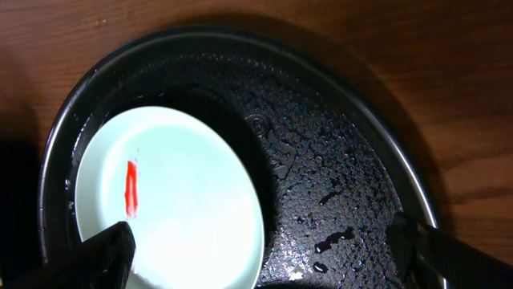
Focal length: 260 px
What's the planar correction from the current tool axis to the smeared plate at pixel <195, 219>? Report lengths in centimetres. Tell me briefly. Go 5 centimetres to the left and 8 centimetres down.
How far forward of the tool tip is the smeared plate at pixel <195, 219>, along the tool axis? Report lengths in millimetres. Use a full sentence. The forward distance from the fingertips along the tool axis to the smeared plate at pixel <195, 219> is 100 millimetres.
